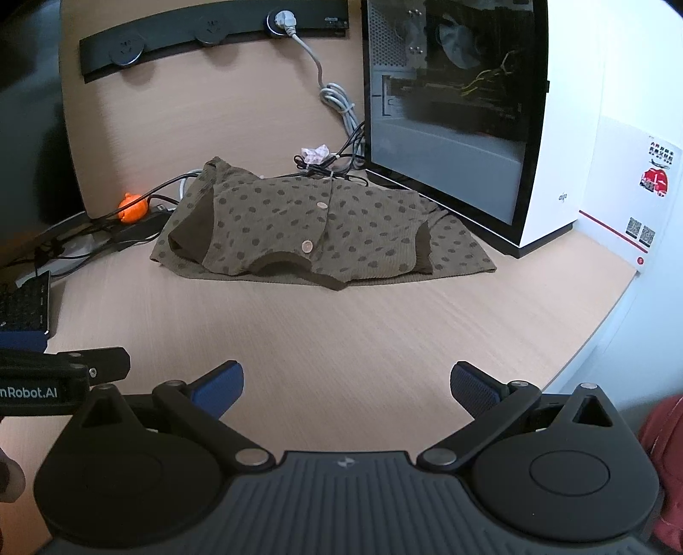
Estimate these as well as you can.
Q1. Relative to the camera, is the bench located at column 342, row 342 farther off than point column 401, row 86? Reply YES or NO.
A1. NO

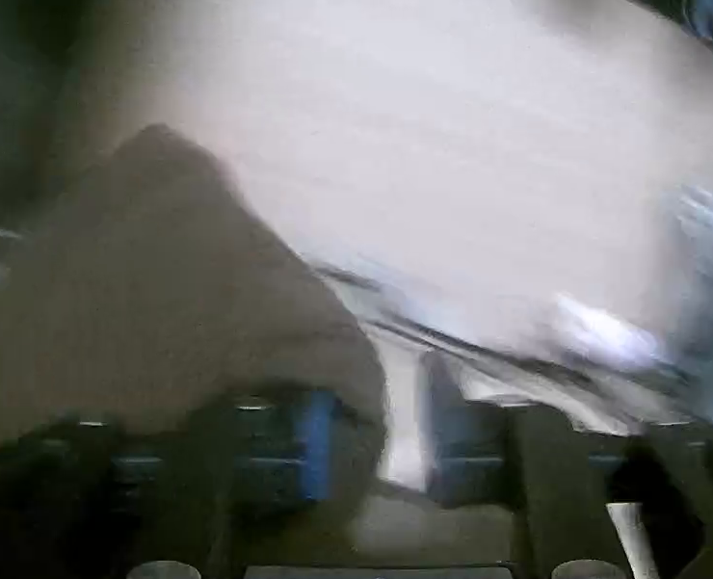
Q2. Relative to the camera, is point column 684, row 404 farther off than point column 382, row 74? Reply YES or NO.
A2. YES

